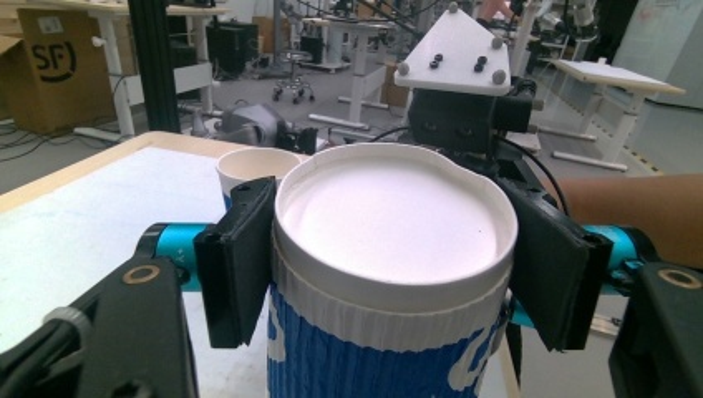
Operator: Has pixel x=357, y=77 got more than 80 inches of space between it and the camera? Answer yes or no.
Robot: yes
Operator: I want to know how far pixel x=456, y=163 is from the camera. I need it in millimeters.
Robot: approximately 191 millimeters
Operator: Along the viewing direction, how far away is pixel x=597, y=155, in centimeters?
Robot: approximately 284.7 centimeters
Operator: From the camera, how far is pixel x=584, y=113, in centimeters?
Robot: approximately 333.5 centimeters
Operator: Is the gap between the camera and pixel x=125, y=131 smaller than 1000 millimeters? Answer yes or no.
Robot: no
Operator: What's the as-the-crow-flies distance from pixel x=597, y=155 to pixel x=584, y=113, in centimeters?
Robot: approximately 69.5 centimeters
